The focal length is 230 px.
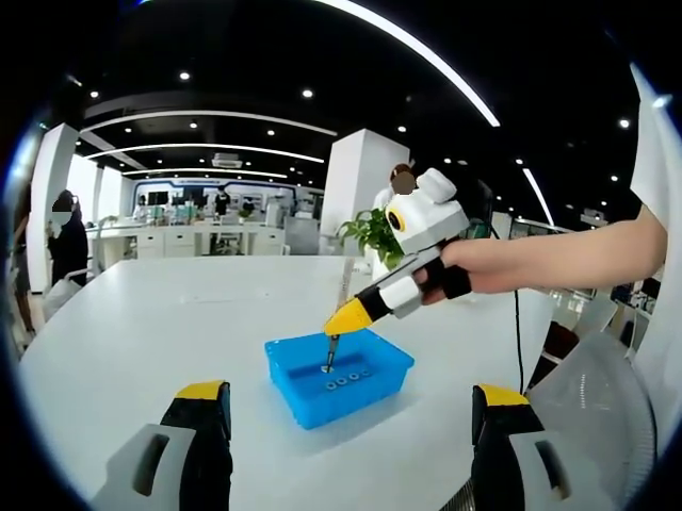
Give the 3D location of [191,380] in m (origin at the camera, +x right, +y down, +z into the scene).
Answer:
(-0.223, 0.142, 0.226)

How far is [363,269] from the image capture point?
975 mm

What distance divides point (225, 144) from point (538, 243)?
5119mm

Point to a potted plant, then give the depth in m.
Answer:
[373, 233], 0.773 m

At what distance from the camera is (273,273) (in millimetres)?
802

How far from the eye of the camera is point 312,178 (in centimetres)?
456.6

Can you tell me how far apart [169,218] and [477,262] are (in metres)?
5.442

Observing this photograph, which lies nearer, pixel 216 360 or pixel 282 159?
pixel 216 360

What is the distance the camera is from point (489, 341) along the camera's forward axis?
463mm

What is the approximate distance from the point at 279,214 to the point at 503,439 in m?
3.388

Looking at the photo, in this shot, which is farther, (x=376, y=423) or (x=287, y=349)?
(x=287, y=349)

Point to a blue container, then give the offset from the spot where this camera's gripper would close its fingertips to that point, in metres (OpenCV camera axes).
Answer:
[339,375], offset (-0.023, 0.086, 0.194)

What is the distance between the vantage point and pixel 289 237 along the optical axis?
2632 mm

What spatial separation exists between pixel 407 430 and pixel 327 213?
11.743ft

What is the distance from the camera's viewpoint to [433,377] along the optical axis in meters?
0.325

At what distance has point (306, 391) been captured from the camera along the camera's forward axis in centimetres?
26.4

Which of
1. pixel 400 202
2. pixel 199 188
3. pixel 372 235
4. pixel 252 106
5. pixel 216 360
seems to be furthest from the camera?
pixel 199 188

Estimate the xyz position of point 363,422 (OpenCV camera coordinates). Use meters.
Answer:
(0.013, 0.173, 0.229)

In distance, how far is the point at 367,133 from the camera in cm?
280.4
